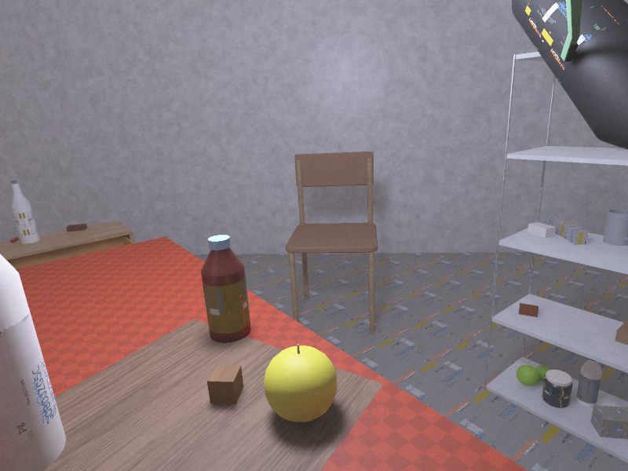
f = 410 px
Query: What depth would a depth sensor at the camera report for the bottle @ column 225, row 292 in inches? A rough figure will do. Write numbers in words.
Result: Twenty-two inches.
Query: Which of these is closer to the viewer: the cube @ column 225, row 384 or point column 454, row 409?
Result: The cube @ column 225, row 384.
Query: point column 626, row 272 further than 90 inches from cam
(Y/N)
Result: N.
